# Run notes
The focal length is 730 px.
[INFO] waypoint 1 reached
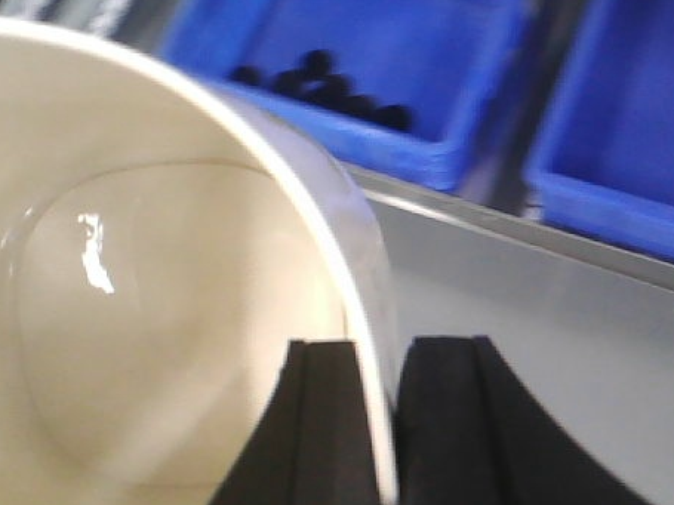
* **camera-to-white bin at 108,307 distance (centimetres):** 18.7
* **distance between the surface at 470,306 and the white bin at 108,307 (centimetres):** 85.4
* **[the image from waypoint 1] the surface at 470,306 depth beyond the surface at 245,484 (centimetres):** 92.5
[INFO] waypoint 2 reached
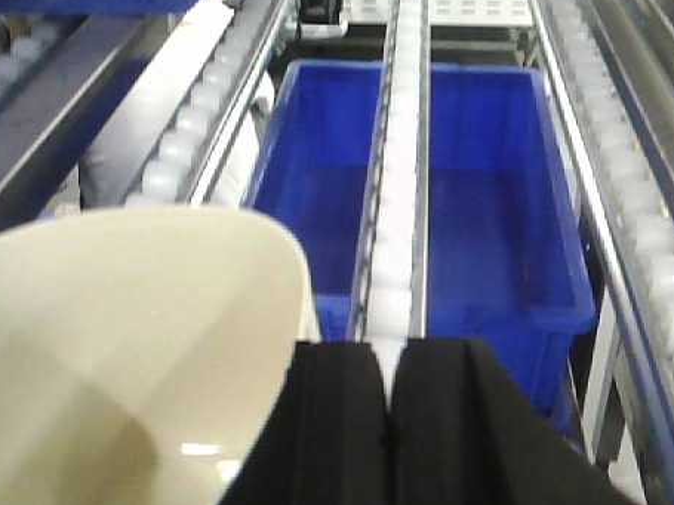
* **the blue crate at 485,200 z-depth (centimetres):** 98.4
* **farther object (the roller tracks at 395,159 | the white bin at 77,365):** roller tracks
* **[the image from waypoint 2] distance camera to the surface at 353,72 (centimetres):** 98.1
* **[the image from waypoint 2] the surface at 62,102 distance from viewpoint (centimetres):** 48.5
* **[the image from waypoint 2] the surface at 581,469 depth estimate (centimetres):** 7.8
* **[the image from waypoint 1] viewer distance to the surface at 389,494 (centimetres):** 8.2
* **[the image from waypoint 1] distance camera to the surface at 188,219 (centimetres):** 18.0
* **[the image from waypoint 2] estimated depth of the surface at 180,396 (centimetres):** 30.3
